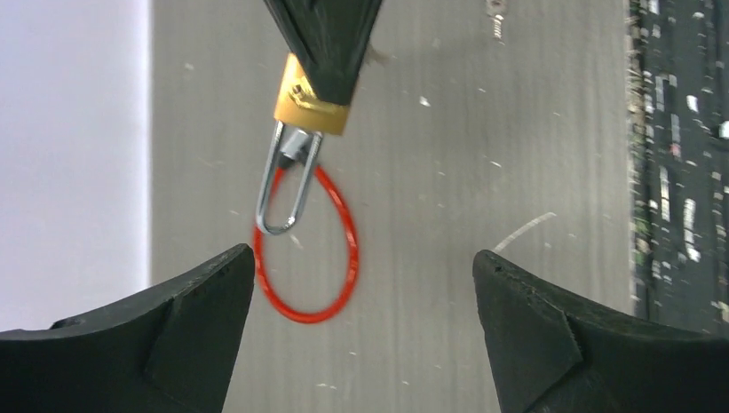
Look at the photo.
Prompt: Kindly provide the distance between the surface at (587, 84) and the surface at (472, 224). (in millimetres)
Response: about 168 mm

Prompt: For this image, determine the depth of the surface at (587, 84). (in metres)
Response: about 0.351 m

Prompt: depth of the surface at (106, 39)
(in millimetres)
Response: about 643 mm

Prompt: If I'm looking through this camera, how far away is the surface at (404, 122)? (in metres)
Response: about 0.439 m

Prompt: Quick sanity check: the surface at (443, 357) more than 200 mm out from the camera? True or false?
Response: true

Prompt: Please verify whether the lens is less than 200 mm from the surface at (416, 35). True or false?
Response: false

